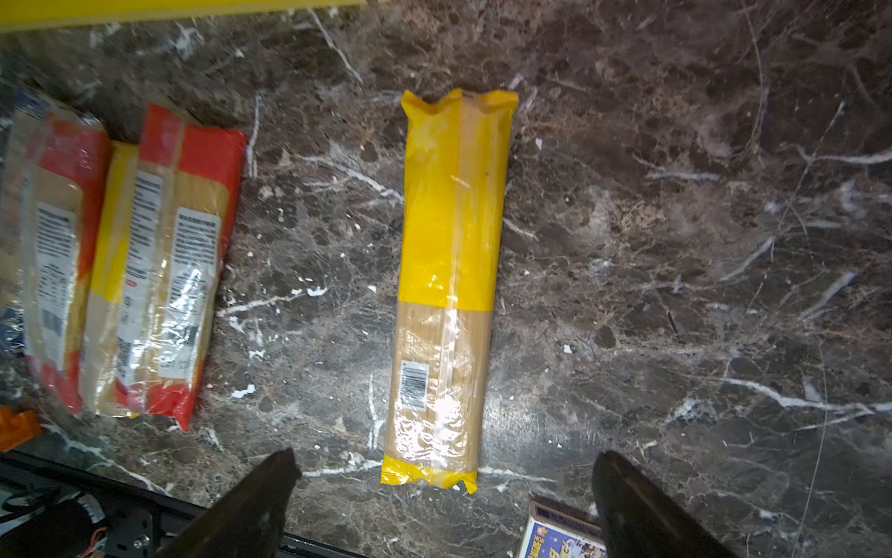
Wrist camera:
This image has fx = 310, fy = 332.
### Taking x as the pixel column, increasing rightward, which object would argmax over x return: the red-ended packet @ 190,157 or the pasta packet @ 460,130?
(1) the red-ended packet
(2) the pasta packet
2

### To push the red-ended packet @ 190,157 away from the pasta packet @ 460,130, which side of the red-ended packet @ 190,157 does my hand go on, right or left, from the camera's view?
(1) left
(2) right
2

